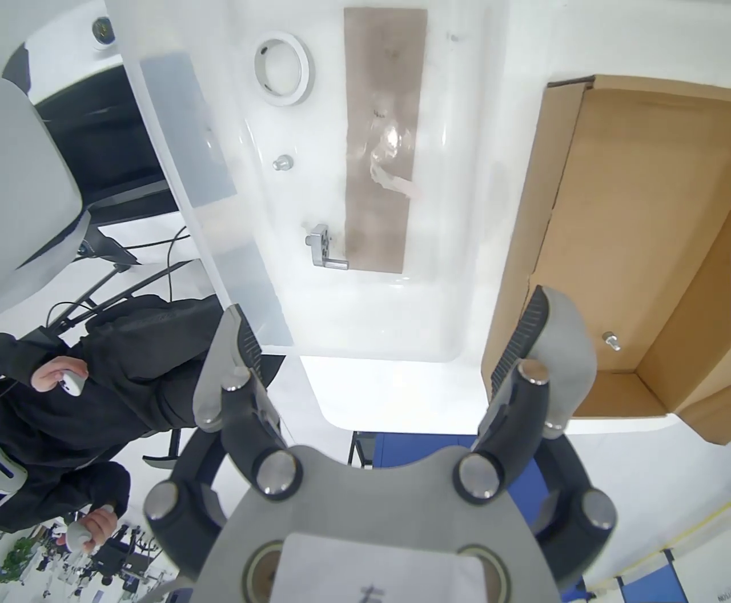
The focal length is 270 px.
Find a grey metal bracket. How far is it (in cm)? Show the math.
Location: (323, 247)
Opposite edges: (311, 230), (334, 269)
Span in the image = sqrt((334 - 311)^2 + (269 - 230)^2) = 45 px
True span: about 4.6 cm
Distance = focal length * true span / span in the image = 270 * 4.6 / 45 = 27.6 cm
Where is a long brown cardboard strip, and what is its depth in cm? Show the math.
Location: (385, 87)
Opposite edges: (346, 140), (415, 140)
Span in the image = 415 - 346 = 69 px
True span: about 5.8 cm
Distance = focal length * true span / span in the image = 270 * 5.8 / 69 = 22.7 cm
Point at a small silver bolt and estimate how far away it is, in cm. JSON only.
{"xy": [611, 340], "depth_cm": 31.0}
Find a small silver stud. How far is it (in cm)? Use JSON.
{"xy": [282, 163], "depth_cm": 23.6}
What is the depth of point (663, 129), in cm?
19.9
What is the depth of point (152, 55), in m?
0.141
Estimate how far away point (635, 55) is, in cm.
17.9
